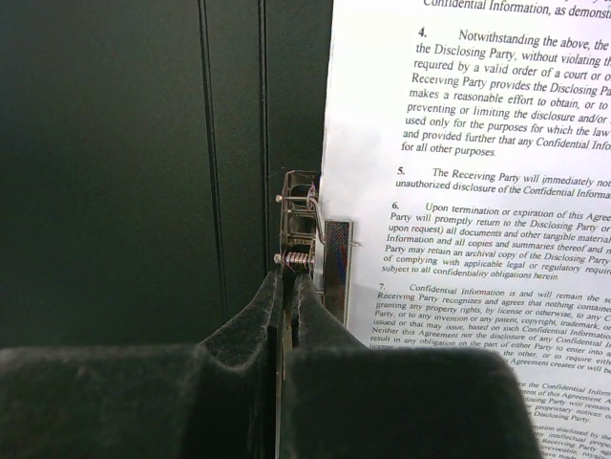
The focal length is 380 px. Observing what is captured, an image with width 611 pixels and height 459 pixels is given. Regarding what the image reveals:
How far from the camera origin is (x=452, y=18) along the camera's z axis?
120mm

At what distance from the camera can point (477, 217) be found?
14.2cm

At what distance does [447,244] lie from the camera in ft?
0.506

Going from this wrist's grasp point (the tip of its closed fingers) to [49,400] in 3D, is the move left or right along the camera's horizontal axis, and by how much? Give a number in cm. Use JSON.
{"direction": "left", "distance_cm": 1.6}

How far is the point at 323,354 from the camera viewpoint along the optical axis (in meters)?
0.033

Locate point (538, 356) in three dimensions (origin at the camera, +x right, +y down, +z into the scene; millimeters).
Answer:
(105, 56, 168)

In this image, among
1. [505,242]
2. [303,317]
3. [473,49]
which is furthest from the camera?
[505,242]

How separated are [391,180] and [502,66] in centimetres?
5.3

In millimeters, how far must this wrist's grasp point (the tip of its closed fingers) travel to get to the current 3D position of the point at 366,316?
46

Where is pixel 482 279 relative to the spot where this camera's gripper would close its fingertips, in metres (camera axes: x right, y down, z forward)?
(0.079, 0.000, 0.007)

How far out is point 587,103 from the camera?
4.82 inches

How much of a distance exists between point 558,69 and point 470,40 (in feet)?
0.102

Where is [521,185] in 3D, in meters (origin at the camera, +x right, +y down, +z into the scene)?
(0.076, -0.016, 0.132)

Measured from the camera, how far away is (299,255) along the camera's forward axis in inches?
5.75

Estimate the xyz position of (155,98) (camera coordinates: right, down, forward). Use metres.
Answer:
(-0.068, -0.059, 0.165)

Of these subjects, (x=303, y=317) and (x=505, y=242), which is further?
(x=505, y=242)

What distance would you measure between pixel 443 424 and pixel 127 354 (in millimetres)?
28

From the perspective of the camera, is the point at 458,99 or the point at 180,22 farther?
the point at 180,22

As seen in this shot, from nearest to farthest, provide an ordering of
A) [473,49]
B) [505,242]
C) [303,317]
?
[303,317] → [473,49] → [505,242]

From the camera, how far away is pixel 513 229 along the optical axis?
5.47 inches

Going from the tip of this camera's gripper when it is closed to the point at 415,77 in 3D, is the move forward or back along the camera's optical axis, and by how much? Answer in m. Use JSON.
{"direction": "back", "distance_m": 0.020}

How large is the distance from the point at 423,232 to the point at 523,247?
0.037m

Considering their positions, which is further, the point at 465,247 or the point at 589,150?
the point at 465,247

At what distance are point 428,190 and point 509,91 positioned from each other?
4.3 cm

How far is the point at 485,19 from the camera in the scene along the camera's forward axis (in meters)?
0.120

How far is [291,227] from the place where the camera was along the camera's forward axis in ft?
0.486

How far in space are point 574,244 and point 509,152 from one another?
0.044m
